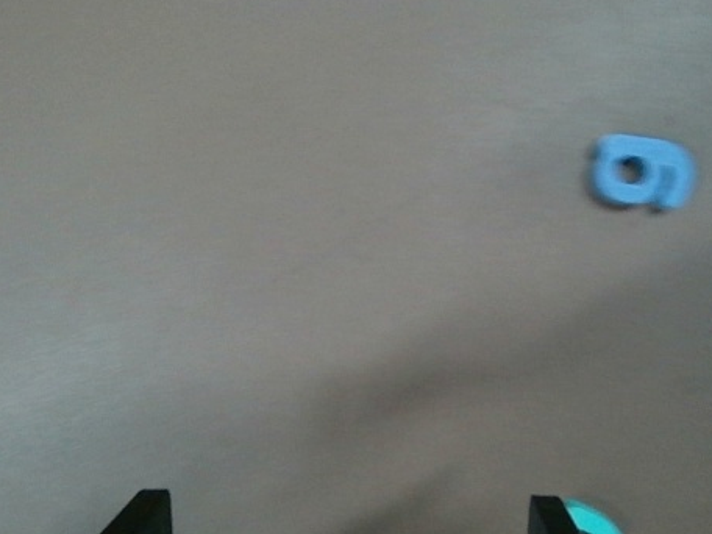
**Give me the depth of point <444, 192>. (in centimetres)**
22.2 cm.

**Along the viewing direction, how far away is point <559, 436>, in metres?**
0.220 m.

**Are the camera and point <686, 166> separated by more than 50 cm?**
Nope.

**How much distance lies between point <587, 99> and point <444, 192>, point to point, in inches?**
2.4 in.

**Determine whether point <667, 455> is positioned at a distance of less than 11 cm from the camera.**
Nope.

